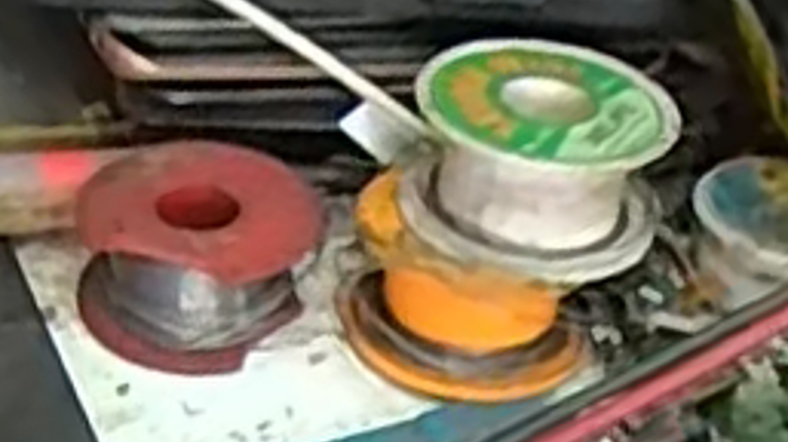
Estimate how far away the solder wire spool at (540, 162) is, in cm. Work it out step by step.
Endpoints: (407, 162), (656, 162)
Actual span ≈ 5.3 cm
Apparent span = 656 − 407 = 249 px
Focal length ≈ 1780 px
Depth = focal length × actual span / apparent span = 1780 × 5.3 / 249 = 37.9 cm
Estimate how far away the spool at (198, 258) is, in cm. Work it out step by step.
Endpoints: (74, 231), (324, 231)
Actual span ≈ 5.6 cm
Apparent span = 324 − 74 = 250 px
Depth = focal length × actual span / apparent span = 1780 × 5.6 / 250 = 39.9 cm
